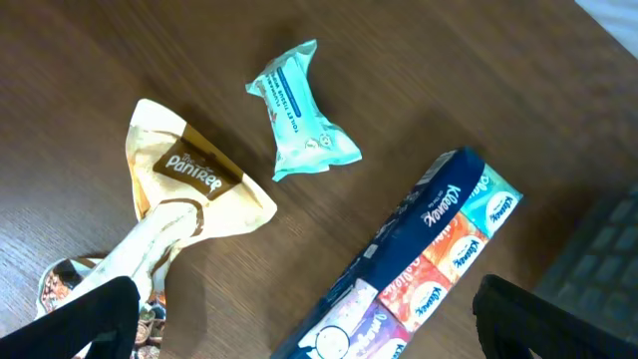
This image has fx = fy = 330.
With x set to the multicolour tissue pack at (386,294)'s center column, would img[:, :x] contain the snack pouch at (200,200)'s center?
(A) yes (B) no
(A)
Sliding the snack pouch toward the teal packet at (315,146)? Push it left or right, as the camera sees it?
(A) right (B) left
(A)
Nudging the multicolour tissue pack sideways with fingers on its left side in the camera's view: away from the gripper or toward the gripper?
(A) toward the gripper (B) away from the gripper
(B)
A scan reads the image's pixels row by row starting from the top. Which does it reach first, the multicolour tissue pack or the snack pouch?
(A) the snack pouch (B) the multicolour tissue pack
(A)
